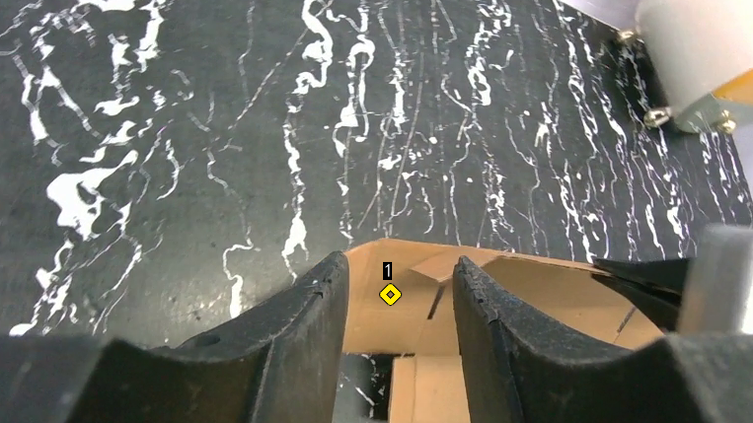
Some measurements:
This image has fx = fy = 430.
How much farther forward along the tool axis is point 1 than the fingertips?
0.051m.
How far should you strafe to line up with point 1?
Left 0.007m.
